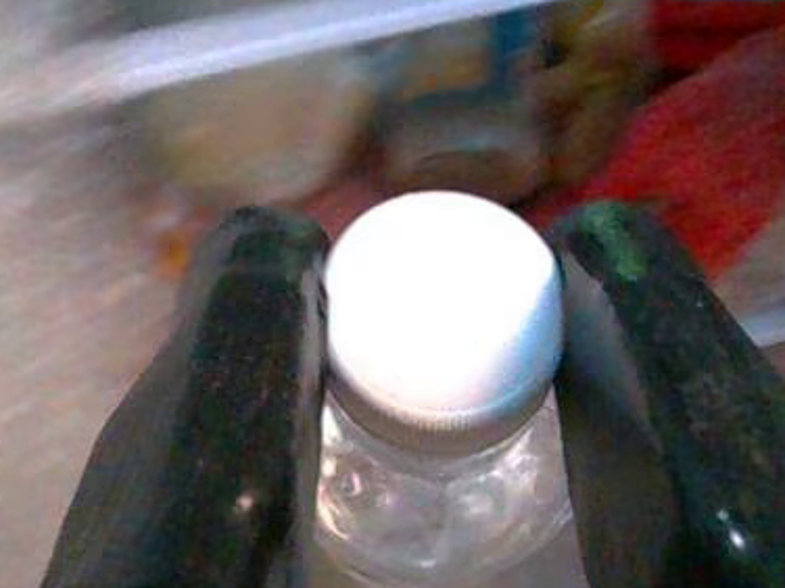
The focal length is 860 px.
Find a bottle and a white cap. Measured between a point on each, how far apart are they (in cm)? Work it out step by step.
Bottle: at (441, 476), depth ≈ 9.8 cm
White cap: at (445, 336), depth ≈ 8.3 cm
Gap in the image plane ≈ 1.8 cm
Depth gap = 9.8 - 8.3 = 1.5 cm
Distance = √(gap in the image plane² + depth gap²) = √(1.8² + 1.5²) = 2.3 cm
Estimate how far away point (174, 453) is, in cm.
6.1
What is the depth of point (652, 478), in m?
0.06
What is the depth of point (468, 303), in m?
0.09
